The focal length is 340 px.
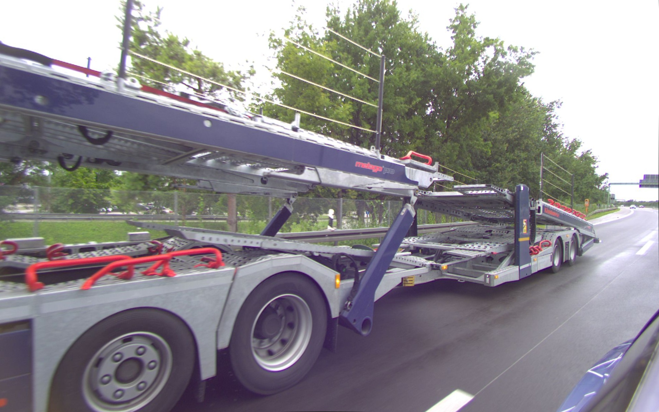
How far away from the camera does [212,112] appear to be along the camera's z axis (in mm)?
2330

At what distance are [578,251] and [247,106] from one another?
959 cm

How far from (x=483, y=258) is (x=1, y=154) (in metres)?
7.50

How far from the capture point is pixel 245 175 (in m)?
5.17

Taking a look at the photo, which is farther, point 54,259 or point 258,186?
point 258,186

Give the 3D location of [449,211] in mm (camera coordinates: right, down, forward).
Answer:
(3294, 246, 9023)

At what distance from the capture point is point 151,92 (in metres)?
2.08

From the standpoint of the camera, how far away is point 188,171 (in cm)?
461

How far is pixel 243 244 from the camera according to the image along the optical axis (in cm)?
525

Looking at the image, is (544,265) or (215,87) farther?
(544,265)

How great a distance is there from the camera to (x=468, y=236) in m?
9.07

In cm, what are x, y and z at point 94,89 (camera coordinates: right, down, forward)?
(-127, -60, 188)

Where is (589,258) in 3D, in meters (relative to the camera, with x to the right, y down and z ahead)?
(7.22, 1.48, 9.30)

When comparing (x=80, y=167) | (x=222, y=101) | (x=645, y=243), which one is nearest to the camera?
(x=222, y=101)

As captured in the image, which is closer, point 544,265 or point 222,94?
point 222,94

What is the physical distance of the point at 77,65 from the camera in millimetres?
1840

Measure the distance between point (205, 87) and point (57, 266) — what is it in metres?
2.82

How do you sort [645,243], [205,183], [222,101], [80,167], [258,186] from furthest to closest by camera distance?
[645,243] > [258,186] > [205,183] > [80,167] > [222,101]

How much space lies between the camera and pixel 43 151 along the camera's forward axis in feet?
11.9

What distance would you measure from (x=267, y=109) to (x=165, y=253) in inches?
92.1

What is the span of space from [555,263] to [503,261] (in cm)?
128

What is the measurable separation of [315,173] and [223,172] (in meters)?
2.41

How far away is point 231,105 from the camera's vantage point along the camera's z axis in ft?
8.14
